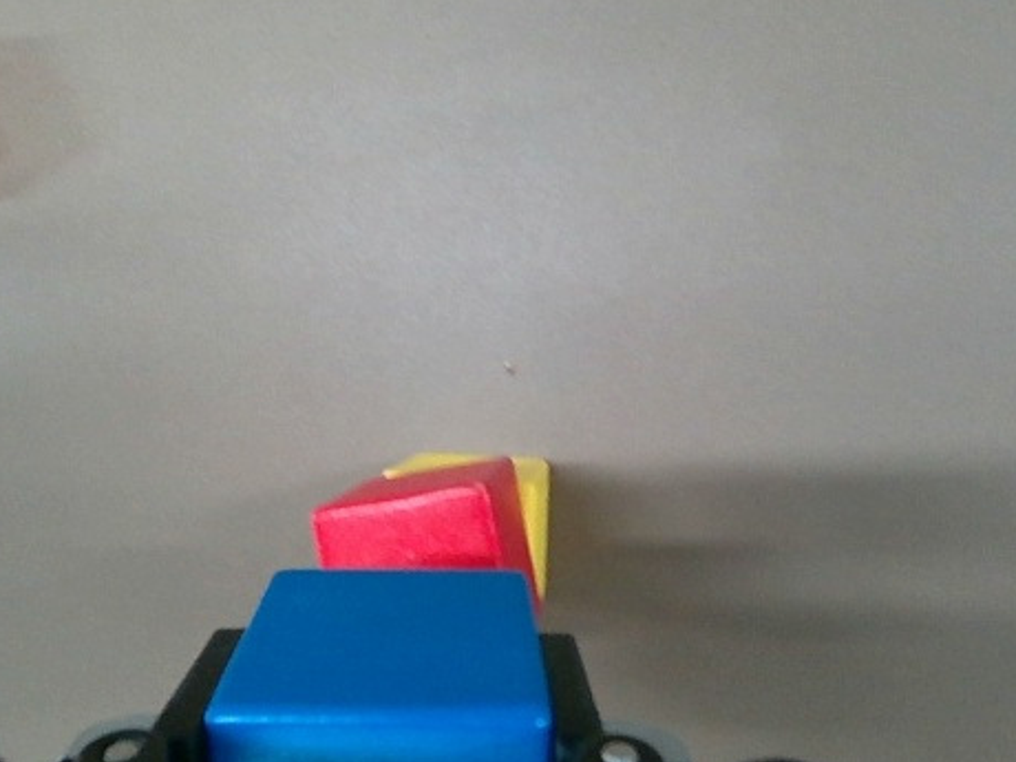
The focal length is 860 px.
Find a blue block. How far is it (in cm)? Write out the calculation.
Pixel: (378, 718)
Opposite edges: (208, 733), (551, 733)
Size in pixels = 551 − 208 = 343 px
Actual size ≈ 4.8 cm
Depth = focal length × actual size ÷ size in pixels = 860 × 4.8 ÷ 343 = 12.0 cm
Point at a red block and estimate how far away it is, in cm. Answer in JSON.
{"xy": [442, 520], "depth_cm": 19.6}
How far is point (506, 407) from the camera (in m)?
0.314
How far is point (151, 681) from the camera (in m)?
0.347
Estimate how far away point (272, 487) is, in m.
0.332
